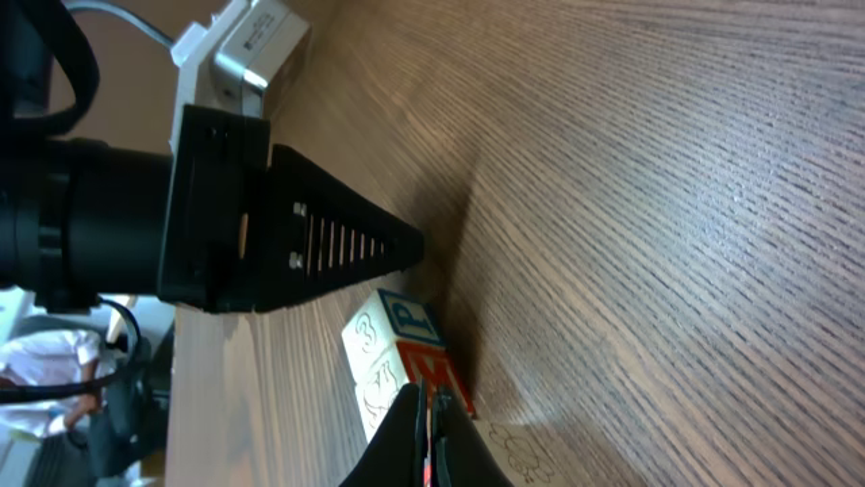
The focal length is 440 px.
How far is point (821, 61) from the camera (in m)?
0.119
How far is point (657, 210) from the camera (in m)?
0.140
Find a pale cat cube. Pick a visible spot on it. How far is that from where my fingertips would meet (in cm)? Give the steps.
Where the fingertips would meet: at (427, 403), depth: about 9.5 cm
Pale cat cube: at (392, 319), depth: about 18.0 cm
Forward = object depth - fingertip depth = 18.0 - 9.5 = 8.5 cm
Right of the fingertips: about -1.4 cm
Down from the fingertips: about -0.3 cm
Straight-line distance = sqrt(forward^2 + right^2 + down^2) = sqrt(8.5^2 + (-1.4)^2 + (-0.3)^2) = 8.6 cm
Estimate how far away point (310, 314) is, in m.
0.295
